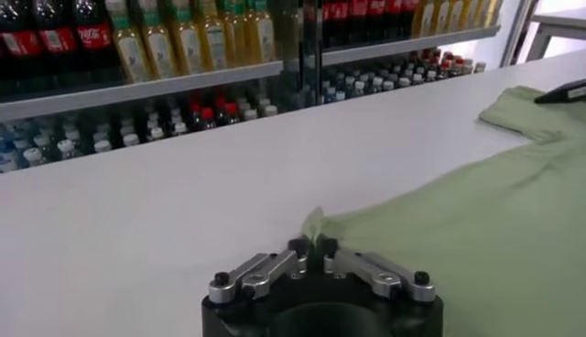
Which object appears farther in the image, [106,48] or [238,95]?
[238,95]

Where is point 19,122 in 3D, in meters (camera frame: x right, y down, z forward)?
(-0.808, -0.151, 0.884)

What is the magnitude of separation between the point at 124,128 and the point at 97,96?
152 mm

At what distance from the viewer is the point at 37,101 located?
70.7cm

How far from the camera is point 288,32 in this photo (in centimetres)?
85.3

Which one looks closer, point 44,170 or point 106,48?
point 44,170

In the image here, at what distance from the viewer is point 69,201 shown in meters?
0.281

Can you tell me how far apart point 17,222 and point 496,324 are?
37.1cm

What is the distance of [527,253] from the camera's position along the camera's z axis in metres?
0.219

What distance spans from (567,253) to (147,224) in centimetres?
32.5

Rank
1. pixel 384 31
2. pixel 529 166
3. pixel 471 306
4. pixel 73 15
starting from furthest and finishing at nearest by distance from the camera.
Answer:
1. pixel 384 31
2. pixel 73 15
3. pixel 529 166
4. pixel 471 306

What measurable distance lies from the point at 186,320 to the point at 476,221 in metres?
0.232

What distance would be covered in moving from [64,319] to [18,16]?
0.771 m

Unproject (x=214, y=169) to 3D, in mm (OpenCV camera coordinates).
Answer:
(-82, -4, 318)

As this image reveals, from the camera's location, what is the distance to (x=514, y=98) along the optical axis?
448mm

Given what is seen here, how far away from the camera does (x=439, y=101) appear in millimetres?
449

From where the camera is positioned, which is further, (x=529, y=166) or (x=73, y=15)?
(x=73, y=15)

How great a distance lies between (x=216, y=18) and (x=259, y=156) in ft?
2.111

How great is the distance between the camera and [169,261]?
222mm

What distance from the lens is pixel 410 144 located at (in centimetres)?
35.0

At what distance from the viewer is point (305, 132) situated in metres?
0.379

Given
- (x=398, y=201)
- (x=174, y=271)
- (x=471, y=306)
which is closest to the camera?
(x=471, y=306)

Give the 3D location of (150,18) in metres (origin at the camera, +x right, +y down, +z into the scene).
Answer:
(-0.356, -0.386, 0.748)
